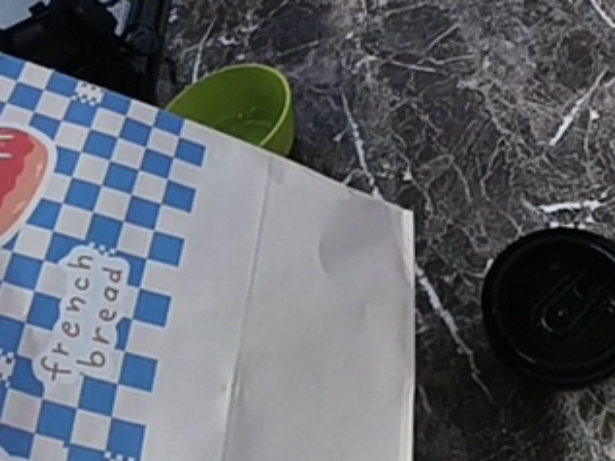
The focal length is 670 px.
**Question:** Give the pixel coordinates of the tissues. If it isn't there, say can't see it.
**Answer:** can't see it

**Question:** What's the depth of the small green bowl in this frame (inches)? If it isn't there, say can't see it.
**Answer:** 21 inches.

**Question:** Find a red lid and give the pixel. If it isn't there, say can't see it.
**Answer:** can't see it

